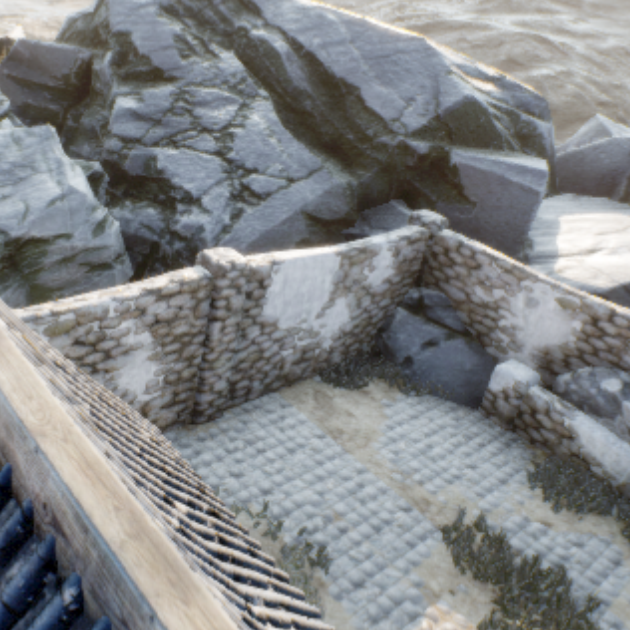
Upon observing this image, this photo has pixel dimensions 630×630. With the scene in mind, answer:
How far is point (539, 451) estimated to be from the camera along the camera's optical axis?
13.5m

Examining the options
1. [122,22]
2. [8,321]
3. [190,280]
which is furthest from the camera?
[122,22]

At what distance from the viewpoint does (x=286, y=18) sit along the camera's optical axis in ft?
58.8

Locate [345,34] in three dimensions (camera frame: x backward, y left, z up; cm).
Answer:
(-1801, -87, 818)

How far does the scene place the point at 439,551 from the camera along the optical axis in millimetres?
10606

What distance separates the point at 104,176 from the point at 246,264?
7.04 metres

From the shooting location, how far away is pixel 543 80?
35365mm

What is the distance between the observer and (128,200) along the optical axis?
49.2 ft

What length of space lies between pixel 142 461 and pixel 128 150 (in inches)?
466

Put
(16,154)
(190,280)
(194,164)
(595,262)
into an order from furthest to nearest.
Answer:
1. (595,262)
2. (194,164)
3. (16,154)
4. (190,280)

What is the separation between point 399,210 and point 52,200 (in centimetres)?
870

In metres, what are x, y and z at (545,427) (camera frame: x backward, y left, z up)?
(-13.39, -4.38, -2.10)

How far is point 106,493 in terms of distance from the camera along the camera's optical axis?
200cm

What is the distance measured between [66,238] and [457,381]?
347 inches

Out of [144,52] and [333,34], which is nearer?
[144,52]

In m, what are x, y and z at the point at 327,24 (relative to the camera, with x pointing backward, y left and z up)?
(-18.08, -0.35, 8.55)

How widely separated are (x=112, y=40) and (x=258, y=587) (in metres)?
16.5

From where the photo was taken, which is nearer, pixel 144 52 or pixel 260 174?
pixel 260 174

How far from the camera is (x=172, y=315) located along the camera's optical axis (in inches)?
398

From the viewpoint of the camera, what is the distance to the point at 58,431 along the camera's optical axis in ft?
7.17

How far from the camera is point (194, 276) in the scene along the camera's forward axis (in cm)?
1017

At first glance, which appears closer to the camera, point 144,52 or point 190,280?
point 190,280

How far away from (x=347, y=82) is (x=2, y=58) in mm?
11592
